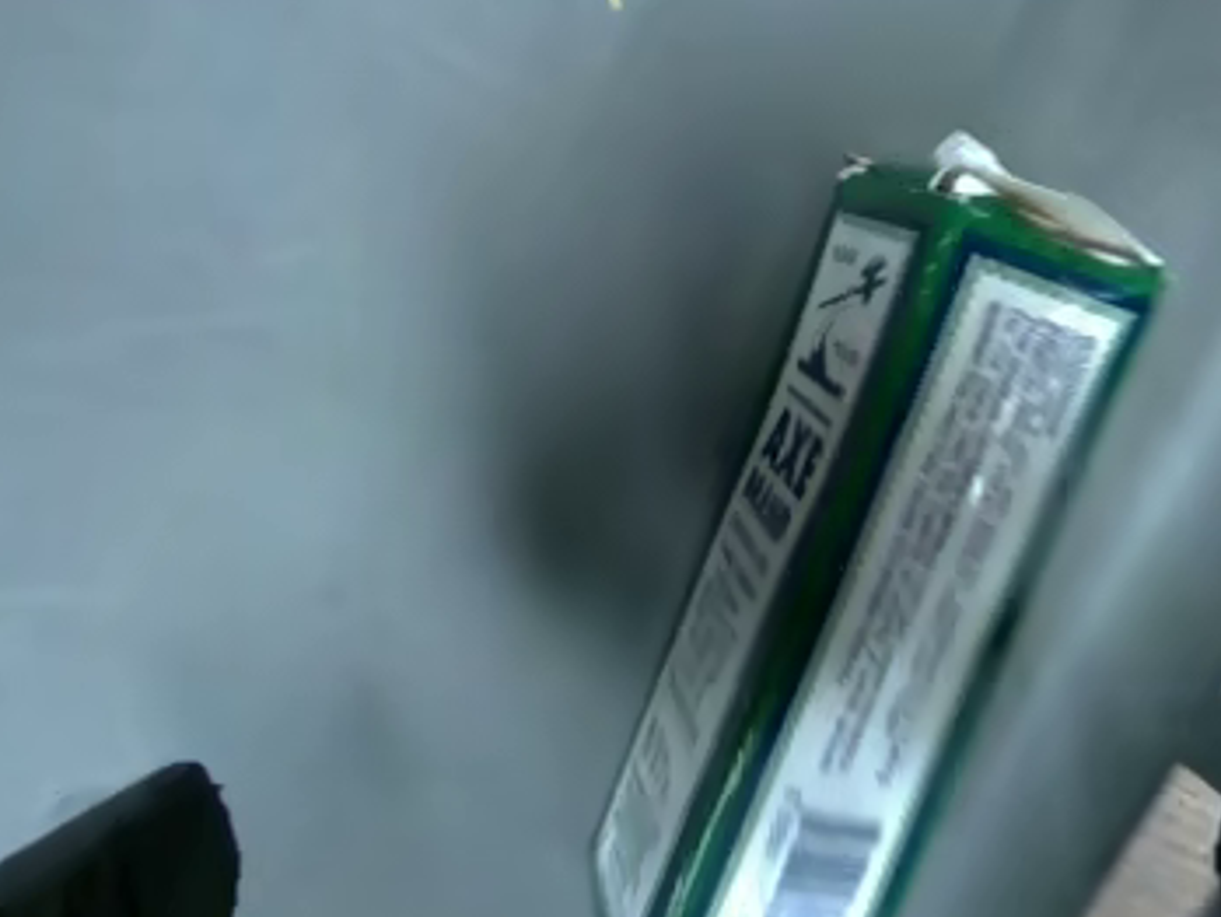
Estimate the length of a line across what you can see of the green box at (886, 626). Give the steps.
True span ≈ 3.4 cm
Opposite edges: (709, 551), (993, 671)
Span in the image = √((993 - 709)² + (671 - 551)²) = 308 px
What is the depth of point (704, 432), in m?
0.14
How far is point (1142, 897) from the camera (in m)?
0.14
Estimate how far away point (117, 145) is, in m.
0.12
